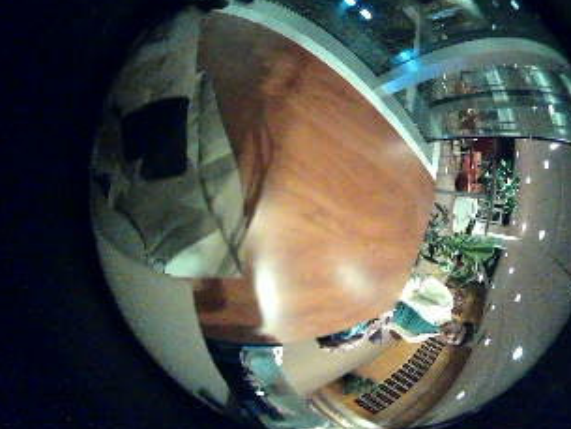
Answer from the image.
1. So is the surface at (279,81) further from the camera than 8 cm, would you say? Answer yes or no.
Yes.
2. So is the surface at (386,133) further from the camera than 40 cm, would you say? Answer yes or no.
No.
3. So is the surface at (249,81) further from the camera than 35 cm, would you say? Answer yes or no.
No.
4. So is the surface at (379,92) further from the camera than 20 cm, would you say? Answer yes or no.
Yes.
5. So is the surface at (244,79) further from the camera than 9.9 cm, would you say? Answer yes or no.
Yes.
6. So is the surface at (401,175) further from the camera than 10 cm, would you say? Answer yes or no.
Yes.
